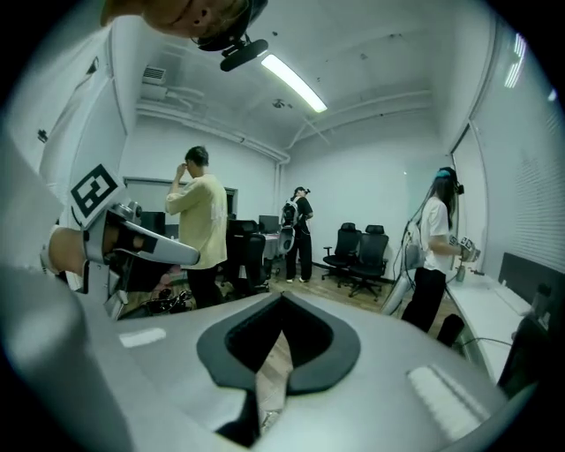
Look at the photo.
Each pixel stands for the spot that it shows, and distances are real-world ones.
Query: distance from pixel column 323, row 235 to pixel column 330, row 108?
Result: around 2.90 meters
Query: For this image, determine the depth of pixel column 303, row 209.
Result: around 2.32 meters
Query: What's the range from the camera to pixel column 185, row 129?
Result: around 1.90 meters
Query: Could you check if pixel column 342, row 188 is closer to the camera than 1 meter? Reply YES or NO.
Result: NO
Query: Range to pixel column 323, row 235?
Result: around 3.12 meters
Query: How far apart, point to point, are pixel column 195, row 116 and pixel column 303, row 209?
Result: around 2.58 meters
